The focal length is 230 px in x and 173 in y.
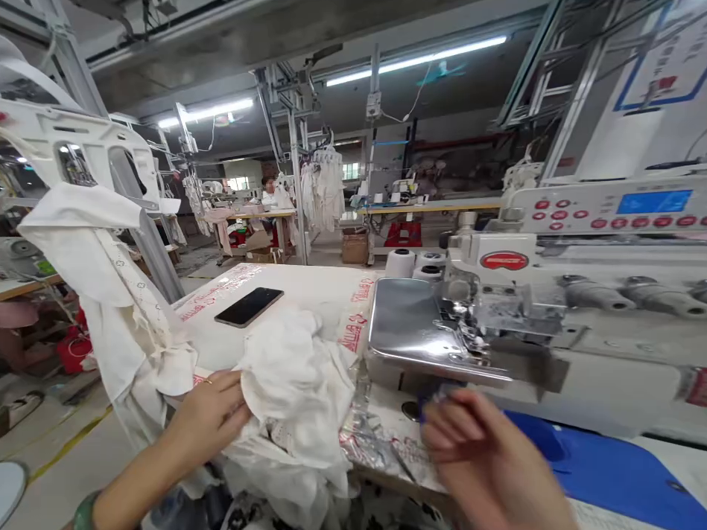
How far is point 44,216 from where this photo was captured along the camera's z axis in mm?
147

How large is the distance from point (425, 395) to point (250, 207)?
2.381 meters

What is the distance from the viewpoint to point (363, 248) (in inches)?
102.35

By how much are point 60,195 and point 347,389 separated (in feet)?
1.427

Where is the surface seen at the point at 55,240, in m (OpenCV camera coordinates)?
(-0.321, -0.037, 0.164)

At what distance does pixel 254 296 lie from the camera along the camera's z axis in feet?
1.664

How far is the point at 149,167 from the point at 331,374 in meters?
0.417

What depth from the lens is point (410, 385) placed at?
1.036ft

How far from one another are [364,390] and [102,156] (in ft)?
1.604

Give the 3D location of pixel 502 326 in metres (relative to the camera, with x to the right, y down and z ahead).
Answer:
(0.107, 0.063, 0.233)

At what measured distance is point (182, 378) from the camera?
27.8 cm

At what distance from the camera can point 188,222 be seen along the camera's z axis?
439.6cm

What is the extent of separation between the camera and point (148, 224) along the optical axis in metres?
0.507

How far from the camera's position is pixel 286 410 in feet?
0.725

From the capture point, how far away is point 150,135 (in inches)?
84.42

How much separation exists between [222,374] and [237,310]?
20.7cm

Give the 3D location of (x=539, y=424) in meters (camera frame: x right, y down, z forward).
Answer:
(0.171, 0.211, 0.311)

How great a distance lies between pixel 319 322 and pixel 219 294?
0.297 metres
